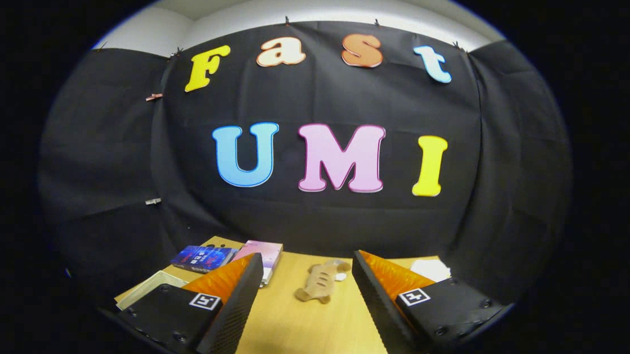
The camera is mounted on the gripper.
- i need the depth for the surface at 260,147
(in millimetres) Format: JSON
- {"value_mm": 780}
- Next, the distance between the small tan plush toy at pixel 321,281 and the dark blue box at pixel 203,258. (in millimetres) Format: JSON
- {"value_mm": 485}
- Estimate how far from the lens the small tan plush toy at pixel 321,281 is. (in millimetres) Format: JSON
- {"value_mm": 511}
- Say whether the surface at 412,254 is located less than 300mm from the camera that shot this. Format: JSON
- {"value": false}
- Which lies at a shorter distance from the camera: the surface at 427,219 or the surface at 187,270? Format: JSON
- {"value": "surface at 187,270"}
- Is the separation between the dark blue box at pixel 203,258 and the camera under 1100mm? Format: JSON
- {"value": true}
